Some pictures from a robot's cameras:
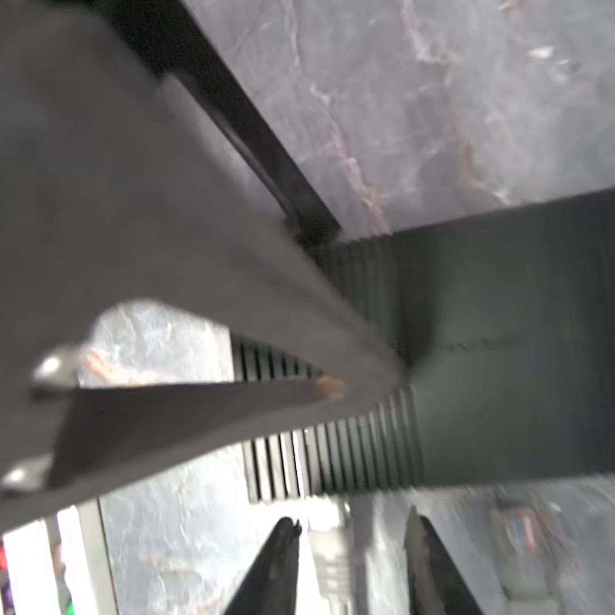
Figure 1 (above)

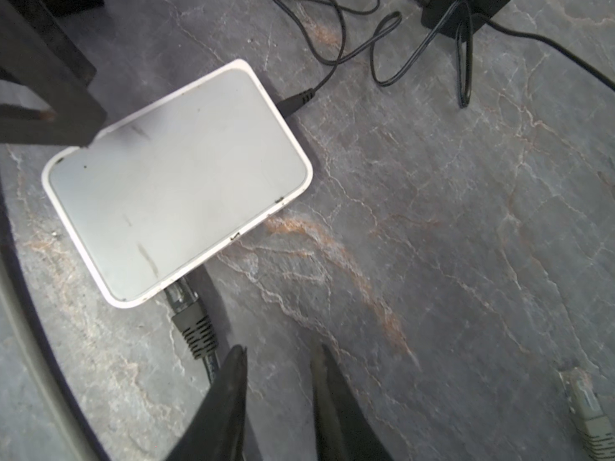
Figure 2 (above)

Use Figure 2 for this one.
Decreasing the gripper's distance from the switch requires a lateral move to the left.
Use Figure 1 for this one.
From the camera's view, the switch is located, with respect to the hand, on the right.
